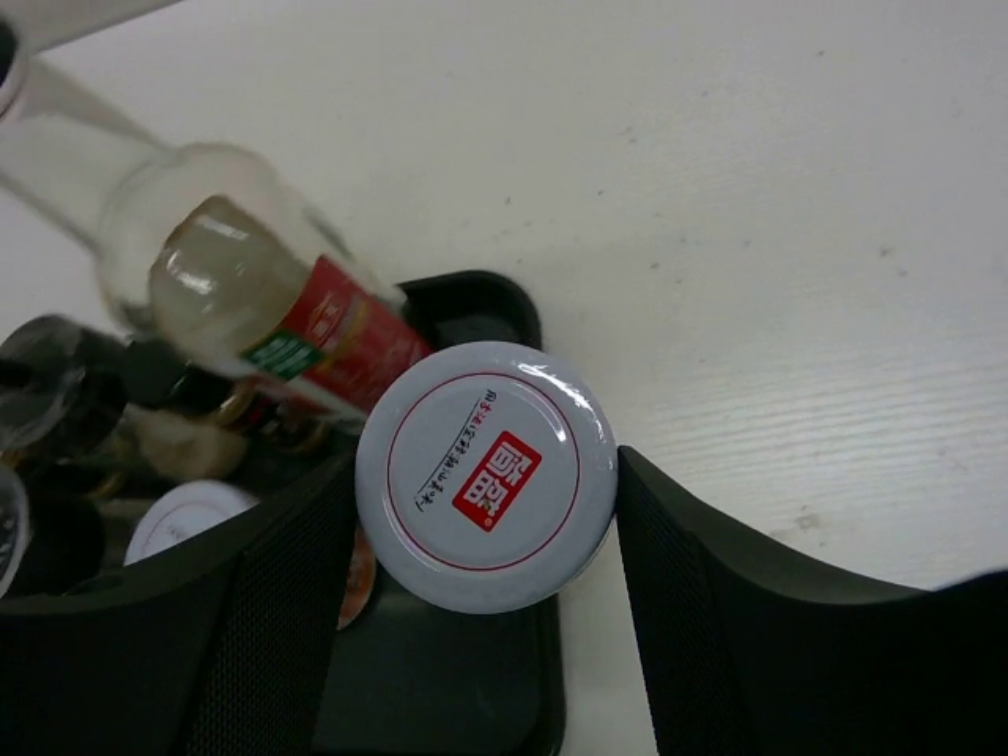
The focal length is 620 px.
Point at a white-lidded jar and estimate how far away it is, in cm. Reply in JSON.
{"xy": [489, 448], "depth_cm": 13.9}
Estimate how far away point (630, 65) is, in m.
0.360
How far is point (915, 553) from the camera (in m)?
0.245
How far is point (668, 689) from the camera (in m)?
0.100
